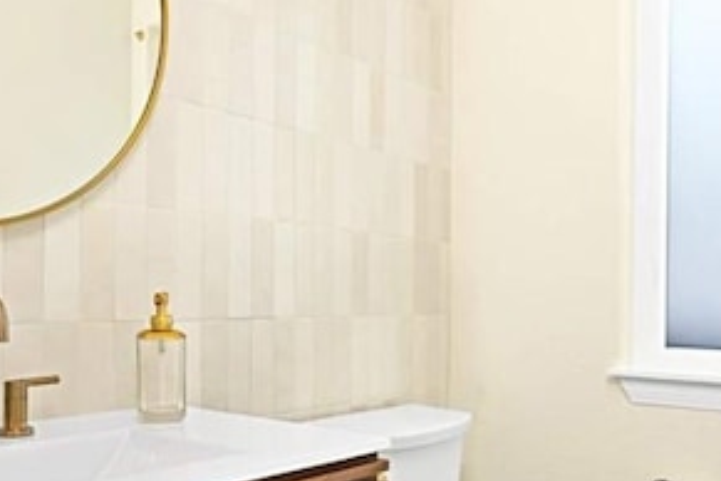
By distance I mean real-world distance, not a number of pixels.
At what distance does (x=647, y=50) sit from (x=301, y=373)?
114 cm

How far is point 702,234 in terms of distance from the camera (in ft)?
6.76

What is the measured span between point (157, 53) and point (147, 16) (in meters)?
0.06

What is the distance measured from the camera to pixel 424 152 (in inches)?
89.5

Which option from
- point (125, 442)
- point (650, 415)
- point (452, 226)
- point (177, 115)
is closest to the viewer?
point (125, 442)

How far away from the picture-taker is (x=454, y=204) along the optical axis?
7.75ft

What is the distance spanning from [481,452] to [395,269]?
0.55 meters

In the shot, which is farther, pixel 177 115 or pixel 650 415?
pixel 650 415

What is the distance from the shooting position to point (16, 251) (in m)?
1.30

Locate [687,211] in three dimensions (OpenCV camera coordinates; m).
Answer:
(0.78, -0.06, 2.08)

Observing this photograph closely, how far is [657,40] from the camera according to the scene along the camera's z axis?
2134mm

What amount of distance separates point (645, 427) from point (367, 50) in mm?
1094

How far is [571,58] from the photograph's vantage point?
2.18m

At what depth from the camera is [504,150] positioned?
2274 mm

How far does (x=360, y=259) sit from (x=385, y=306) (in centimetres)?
15

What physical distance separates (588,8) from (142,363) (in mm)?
1407

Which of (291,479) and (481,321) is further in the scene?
(481,321)

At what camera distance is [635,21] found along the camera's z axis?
6.98ft

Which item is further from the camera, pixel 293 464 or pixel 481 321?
pixel 481 321

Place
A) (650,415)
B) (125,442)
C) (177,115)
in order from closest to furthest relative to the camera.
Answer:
(125,442) < (177,115) < (650,415)

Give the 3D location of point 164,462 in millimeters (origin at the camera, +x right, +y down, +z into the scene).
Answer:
(-277, 314, 1196)

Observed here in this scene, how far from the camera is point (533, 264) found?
2197 mm

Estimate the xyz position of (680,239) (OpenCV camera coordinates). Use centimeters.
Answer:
(76, 0, 209)
